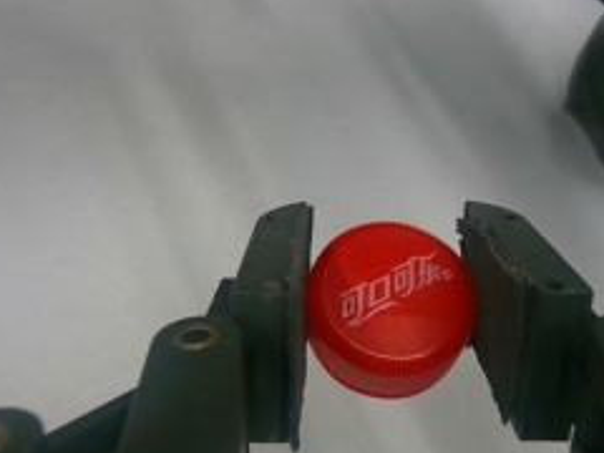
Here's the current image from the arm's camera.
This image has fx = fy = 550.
### Which object has the greater depth, the spot at pixel (x=403, y=232) or the spot at pixel (x=474, y=388)?
the spot at pixel (x=474, y=388)

### delta depth the spot at pixel (x=23, y=315) vs the spot at pixel (x=275, y=351)?
Something like 97 mm.

### So is the spot at pixel (x=252, y=371) further from the camera than 40 mm, would you say? Return a boolean.
true

### Need depth of the spot at pixel (x=303, y=99) from the camera.
190 mm, roughly.

### What depth would a depth sensor at the camera report for the spot at pixel (x=585, y=240)?
163 mm, roughly.

### how far is it the spot at pixel (x=403, y=232) to the spot at pixel (x=275, y=351)
Somewhere around 35 mm.

